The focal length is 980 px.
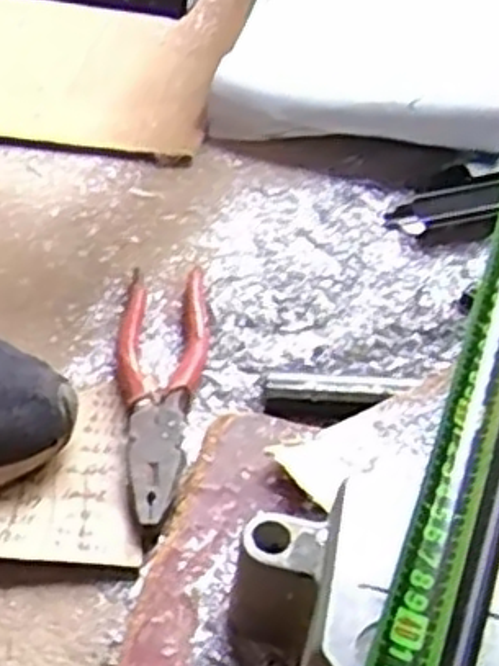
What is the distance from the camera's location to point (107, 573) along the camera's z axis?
18.99 inches

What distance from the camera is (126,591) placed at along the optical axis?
0.478 meters

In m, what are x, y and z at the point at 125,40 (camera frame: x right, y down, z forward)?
(-0.104, -0.242, 0.819)

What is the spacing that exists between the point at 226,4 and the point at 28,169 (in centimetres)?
25.5

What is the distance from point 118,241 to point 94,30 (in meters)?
0.267

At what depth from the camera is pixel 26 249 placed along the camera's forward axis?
66.1 cm

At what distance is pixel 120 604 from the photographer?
1.552 ft

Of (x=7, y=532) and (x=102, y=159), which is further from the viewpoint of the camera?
(x=102, y=159)

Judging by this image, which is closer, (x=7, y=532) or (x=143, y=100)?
(x=7, y=532)

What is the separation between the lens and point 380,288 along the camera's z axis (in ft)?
2.114

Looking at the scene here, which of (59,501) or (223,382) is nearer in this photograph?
(59,501)

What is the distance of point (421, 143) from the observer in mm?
709

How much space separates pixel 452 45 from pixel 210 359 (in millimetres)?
569

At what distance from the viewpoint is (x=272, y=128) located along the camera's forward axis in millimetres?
727

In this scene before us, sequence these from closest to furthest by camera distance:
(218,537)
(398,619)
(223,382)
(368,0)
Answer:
(398,619) < (218,537) < (223,382) < (368,0)

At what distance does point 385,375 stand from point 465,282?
0.365ft

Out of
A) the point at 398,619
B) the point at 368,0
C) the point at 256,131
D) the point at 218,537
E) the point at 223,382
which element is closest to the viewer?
the point at 398,619

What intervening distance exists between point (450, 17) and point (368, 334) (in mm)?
497

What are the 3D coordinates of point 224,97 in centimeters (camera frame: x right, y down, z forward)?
(-2.0, -17.7, 74.8)

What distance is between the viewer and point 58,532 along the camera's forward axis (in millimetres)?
495

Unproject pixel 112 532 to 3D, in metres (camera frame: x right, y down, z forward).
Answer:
(-0.071, 0.103, 0.497)

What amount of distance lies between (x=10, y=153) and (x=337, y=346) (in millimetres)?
302

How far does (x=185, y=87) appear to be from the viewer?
0.784m
